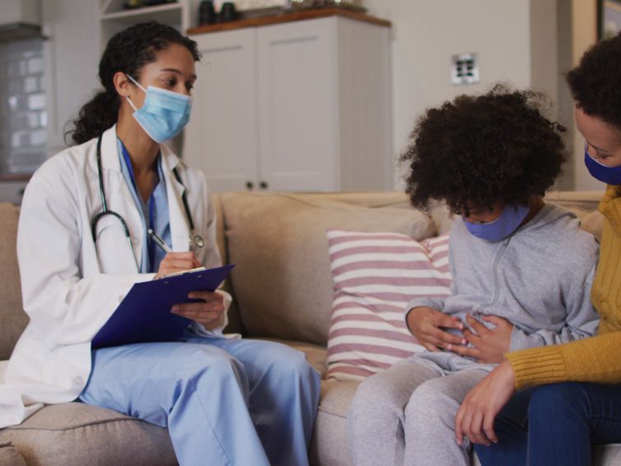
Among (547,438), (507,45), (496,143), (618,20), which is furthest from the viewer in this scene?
(618,20)

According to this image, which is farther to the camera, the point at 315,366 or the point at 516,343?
the point at 315,366

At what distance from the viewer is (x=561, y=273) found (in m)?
1.60

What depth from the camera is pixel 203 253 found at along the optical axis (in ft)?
6.98

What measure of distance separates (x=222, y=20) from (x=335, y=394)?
10.4 ft

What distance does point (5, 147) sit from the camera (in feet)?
21.7

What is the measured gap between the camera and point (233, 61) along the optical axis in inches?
177

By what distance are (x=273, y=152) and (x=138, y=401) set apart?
288cm

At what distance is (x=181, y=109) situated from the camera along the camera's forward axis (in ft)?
6.60

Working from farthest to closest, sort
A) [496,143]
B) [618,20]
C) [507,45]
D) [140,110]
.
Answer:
1. [618,20]
2. [507,45]
3. [140,110]
4. [496,143]

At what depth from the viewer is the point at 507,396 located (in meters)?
1.29

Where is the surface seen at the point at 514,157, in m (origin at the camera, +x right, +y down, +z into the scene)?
(0.38, -0.14, 1.54)

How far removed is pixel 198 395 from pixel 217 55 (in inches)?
125

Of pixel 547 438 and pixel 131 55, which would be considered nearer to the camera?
pixel 547 438

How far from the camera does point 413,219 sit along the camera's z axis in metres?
2.21

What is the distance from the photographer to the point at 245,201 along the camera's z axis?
2597mm

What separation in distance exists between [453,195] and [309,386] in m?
0.54

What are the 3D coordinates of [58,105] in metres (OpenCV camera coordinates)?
(-1.73, -0.87, 5.86)

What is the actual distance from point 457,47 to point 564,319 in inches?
110

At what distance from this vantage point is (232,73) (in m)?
4.52

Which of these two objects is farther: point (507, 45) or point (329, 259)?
point (507, 45)

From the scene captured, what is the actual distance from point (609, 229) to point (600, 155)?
0.69 feet

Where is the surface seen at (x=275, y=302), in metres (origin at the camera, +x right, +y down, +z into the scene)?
(-0.10, 0.20, 2.39)
